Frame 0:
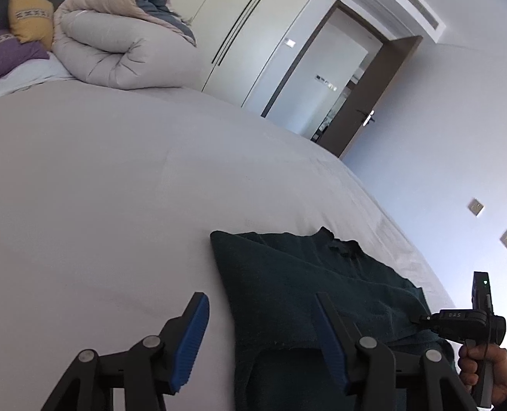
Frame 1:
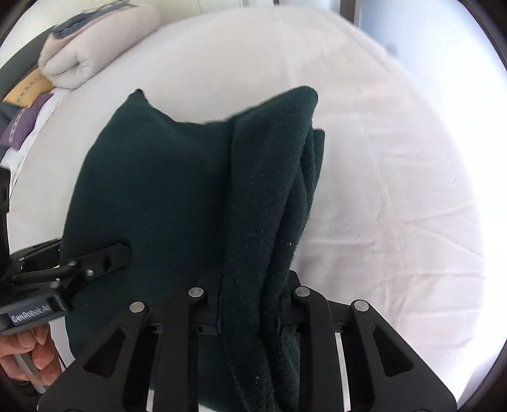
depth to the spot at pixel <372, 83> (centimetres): 21.9
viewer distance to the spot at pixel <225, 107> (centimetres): 23.8
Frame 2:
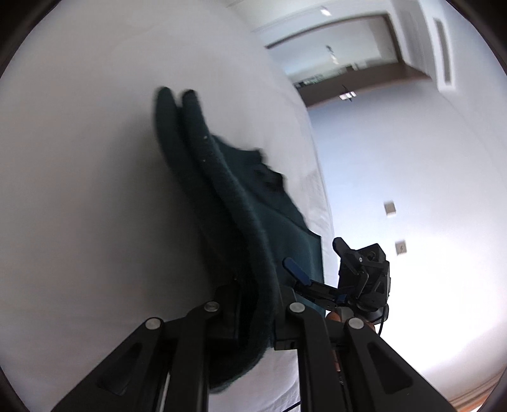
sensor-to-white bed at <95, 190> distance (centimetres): 11.5
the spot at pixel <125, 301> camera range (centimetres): 11.5
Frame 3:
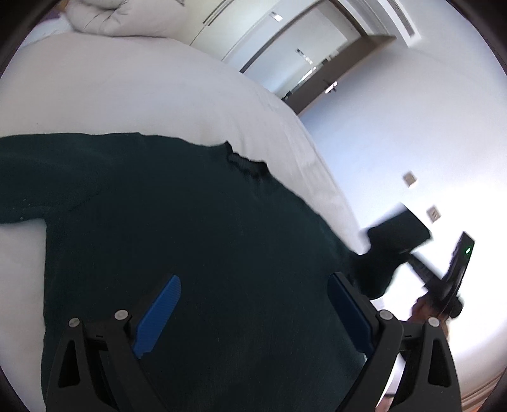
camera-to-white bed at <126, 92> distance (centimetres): 24.2
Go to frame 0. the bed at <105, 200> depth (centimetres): 23.4
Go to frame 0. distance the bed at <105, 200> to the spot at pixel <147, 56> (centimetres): 63.1
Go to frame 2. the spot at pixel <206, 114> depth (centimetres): 25.5
